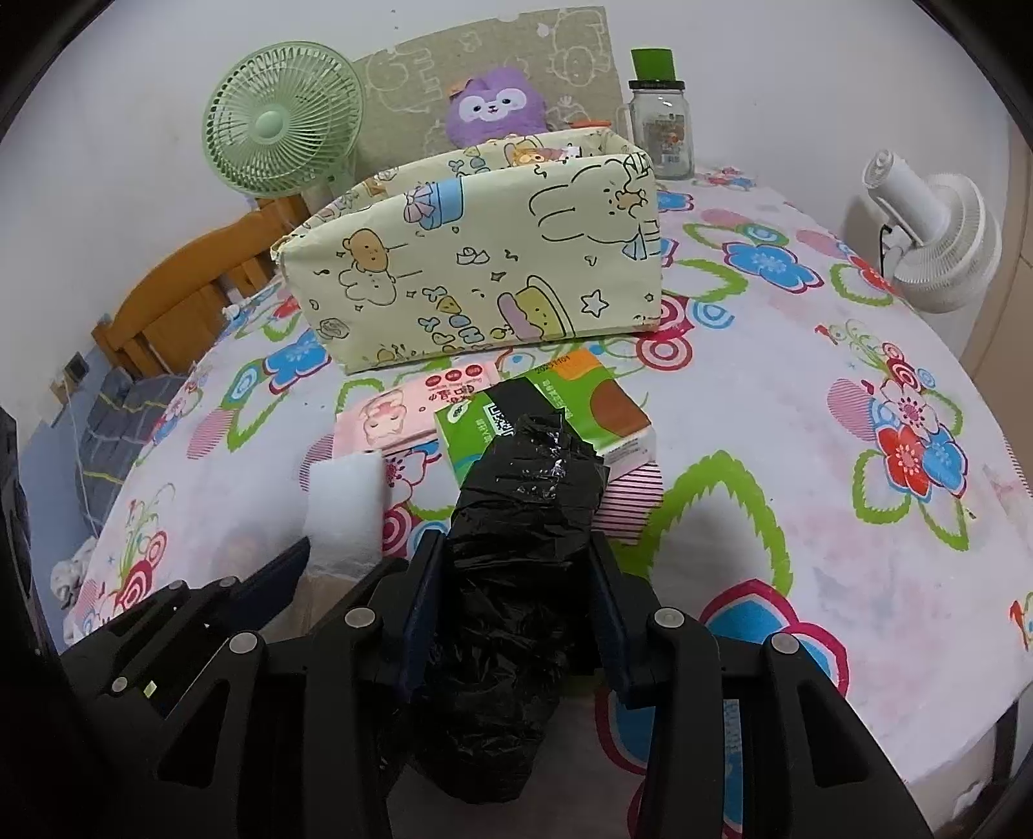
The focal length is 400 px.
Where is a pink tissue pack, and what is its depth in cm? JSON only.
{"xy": [396, 421], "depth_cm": 18.7}
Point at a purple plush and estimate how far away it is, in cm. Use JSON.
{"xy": [496, 103], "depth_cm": 37.9}
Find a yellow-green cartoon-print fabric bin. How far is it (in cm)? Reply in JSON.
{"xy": [496, 242], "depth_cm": 16.4}
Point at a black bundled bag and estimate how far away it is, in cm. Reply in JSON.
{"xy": [514, 592], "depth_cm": 9.9}
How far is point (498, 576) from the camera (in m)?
0.100
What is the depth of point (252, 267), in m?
0.618
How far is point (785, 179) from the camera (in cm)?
45.4
